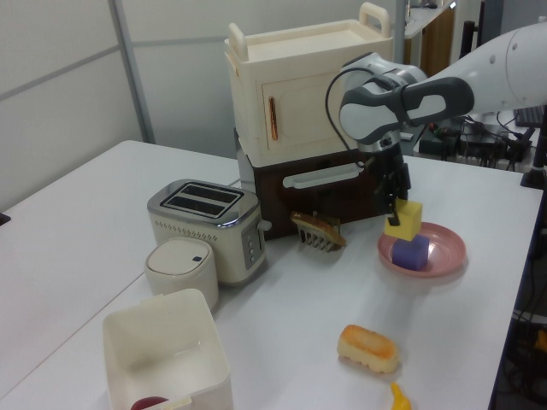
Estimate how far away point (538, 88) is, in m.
0.68
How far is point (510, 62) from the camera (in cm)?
69.1
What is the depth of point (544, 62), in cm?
65.4
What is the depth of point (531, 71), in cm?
67.0
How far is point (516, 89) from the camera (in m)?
0.70
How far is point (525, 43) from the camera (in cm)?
67.7
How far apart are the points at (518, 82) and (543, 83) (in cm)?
3.2
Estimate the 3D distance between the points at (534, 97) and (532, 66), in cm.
4.7
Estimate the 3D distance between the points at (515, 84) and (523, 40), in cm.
5.7
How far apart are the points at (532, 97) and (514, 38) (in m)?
0.08
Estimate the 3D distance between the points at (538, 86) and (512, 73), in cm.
3.7
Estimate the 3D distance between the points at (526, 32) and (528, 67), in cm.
5.3
